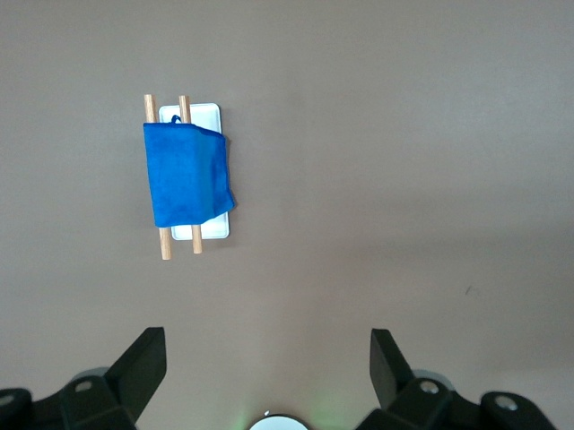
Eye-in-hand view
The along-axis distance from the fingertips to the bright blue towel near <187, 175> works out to 36 centimetres.
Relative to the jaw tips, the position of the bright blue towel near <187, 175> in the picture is higher.
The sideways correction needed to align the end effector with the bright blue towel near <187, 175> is 14 centimetres left.
